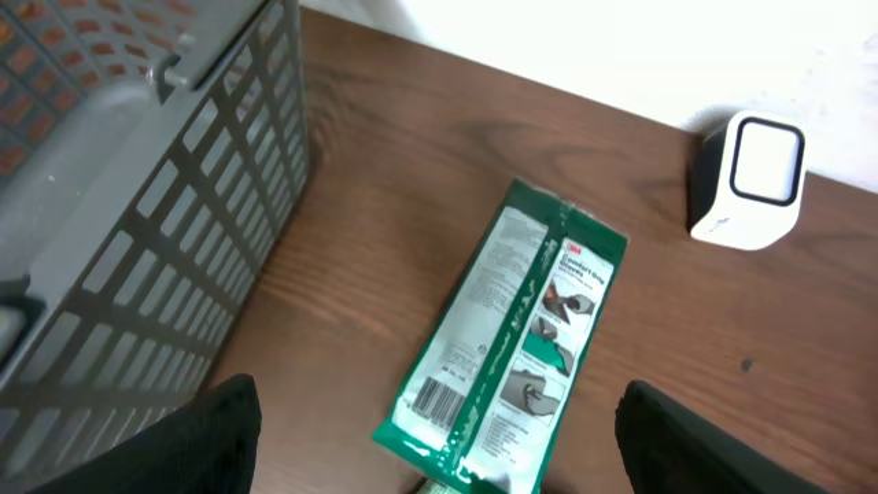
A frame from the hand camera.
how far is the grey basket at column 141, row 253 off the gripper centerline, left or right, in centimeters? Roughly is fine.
13 cm to the left.

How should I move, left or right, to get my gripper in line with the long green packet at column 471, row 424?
The long green packet at column 471, row 424? right.

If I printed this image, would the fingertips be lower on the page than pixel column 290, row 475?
No.

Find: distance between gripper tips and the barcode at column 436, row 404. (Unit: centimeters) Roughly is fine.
28 cm in a straight line.

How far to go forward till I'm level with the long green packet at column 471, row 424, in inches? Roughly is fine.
The long green packet at column 471, row 424: 7 in.

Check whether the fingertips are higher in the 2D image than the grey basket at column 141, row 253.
No.

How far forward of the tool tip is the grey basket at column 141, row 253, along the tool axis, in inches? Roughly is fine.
I'd say 4 in.

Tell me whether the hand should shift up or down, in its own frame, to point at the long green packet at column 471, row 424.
Move down.

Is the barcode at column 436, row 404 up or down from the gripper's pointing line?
Go down.

